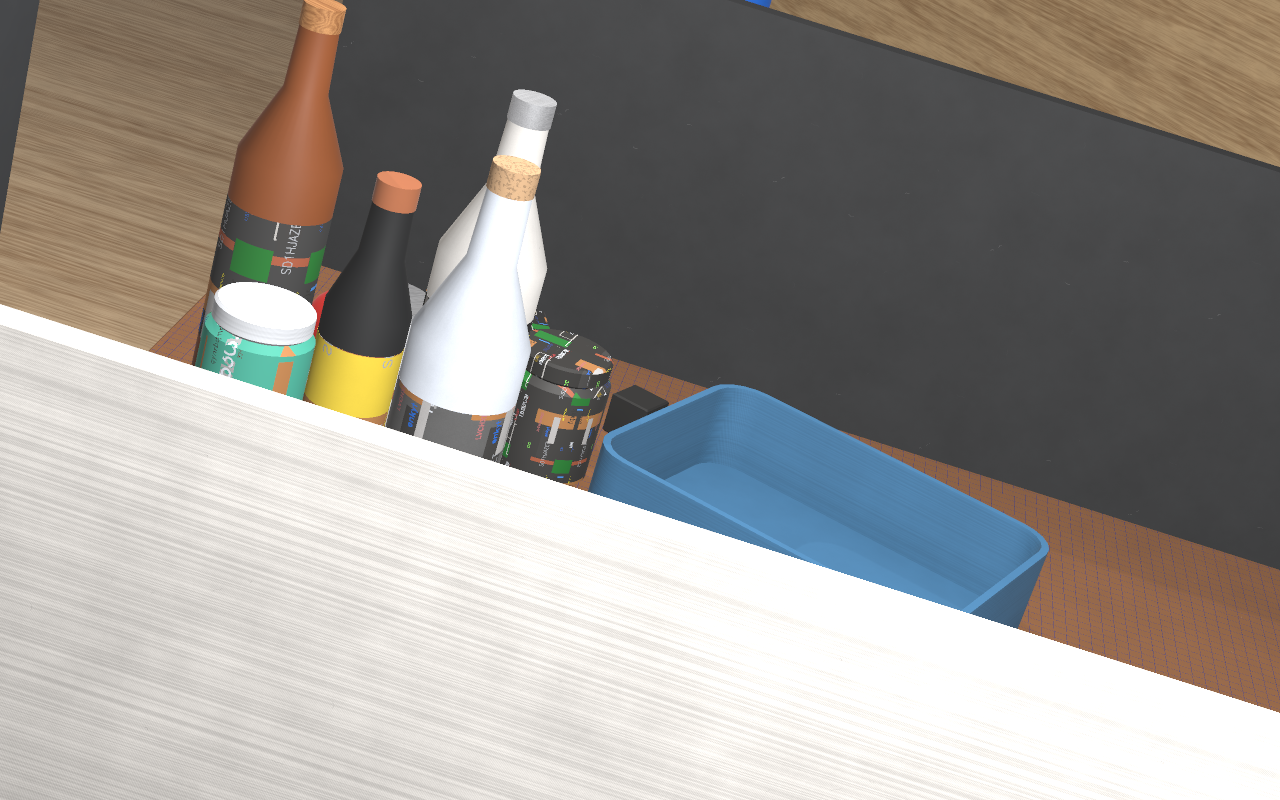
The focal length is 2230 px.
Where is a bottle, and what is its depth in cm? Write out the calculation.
Pixel: (285, 174)
Edges: (231, 176), (336, 198)
Size in pixels = √((336 - 231)² + (198 - 176)²) = 107 px
Actual size ≈ 7.5 cm
Distance from the camera = focal length × actual size / size in pixels = 2230 × 7.5 / 107 = 156.3 cm
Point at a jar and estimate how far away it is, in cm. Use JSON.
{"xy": [559, 406], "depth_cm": 160.9}
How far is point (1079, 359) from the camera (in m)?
2.028
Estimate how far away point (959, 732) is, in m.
1.012
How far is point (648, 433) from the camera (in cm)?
164.1
